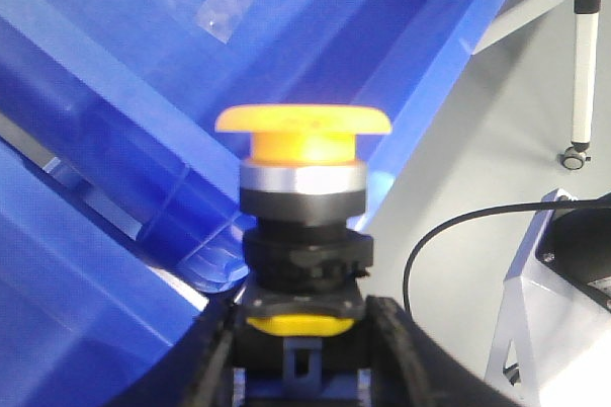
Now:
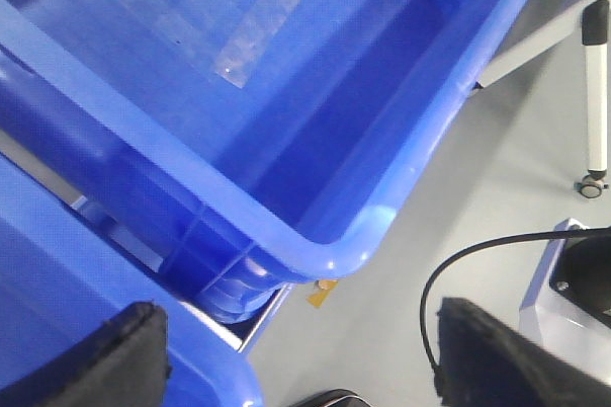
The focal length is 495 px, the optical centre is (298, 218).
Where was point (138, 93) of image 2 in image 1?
[114, 45]
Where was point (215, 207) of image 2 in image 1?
[199, 169]
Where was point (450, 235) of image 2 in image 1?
[434, 204]
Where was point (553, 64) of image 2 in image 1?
[543, 32]
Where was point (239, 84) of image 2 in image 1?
[223, 39]
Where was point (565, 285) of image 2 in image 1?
[551, 256]
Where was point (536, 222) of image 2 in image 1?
[519, 193]
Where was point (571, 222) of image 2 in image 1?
[559, 192]
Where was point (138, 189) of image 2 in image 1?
[113, 149]
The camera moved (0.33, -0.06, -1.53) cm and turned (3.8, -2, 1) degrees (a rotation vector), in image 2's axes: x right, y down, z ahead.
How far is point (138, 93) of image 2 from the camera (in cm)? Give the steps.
Same point in image 1: (114, 45)
Lens distortion: small
With the camera's turn undone = (114, 45) rotated by (-3.8, 2, -1) degrees = (134, 86)
Disparity in y = 86 - 93 = -7 px, too small to triangulate
Estimated depth ≈ 37.6 cm
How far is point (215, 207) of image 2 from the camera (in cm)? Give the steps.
Same point in image 1: (199, 169)
Lens distortion: small
With the camera's turn undone = (199, 169) rotated by (-3.8, 2, -1) degrees = (217, 204)
Disparity in y = 204 - 207 = -3 px, too small to triangulate
Estimated depth ≈ 20.5 cm
